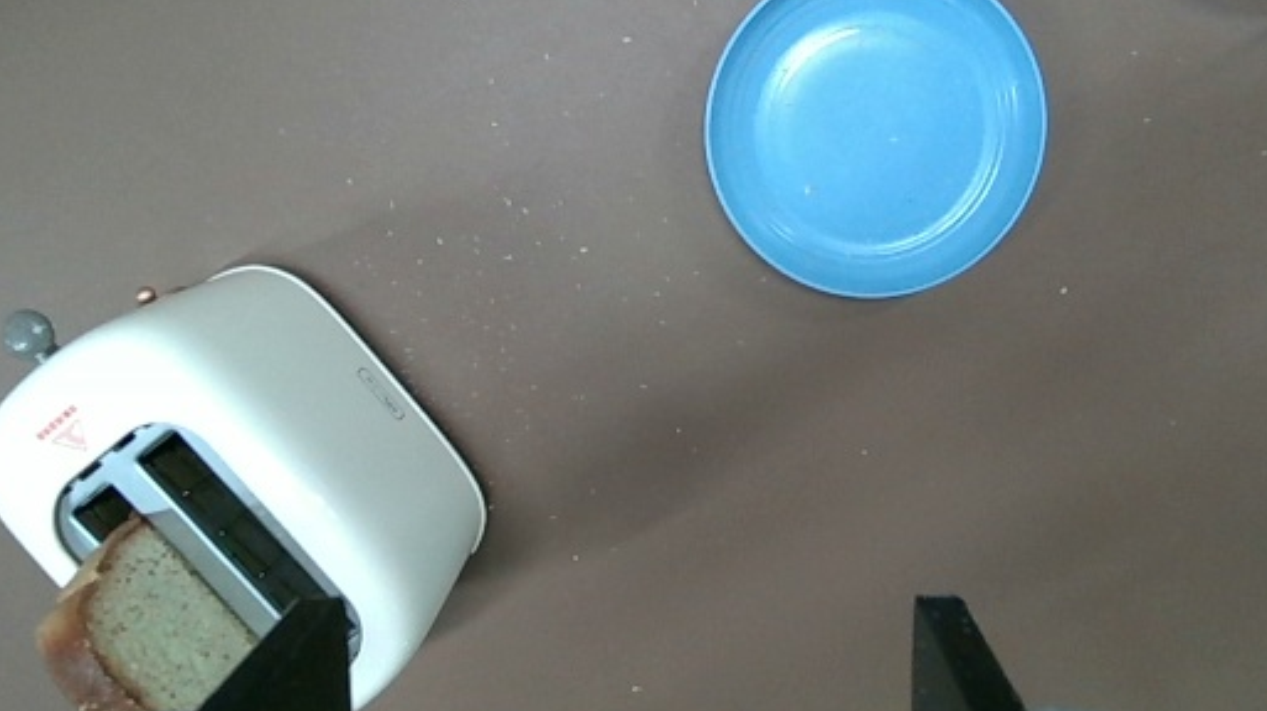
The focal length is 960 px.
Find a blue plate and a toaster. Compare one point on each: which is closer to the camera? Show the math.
Blue plate: pixel (875, 127), depth ~ 56.8 cm
Toaster: pixel (228, 415), depth ~ 43.9 cm
Compare the depths: 43.9 < 56.8
Answer: toaster
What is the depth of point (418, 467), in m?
0.538
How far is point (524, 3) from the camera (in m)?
0.562
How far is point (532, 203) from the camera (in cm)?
58.1
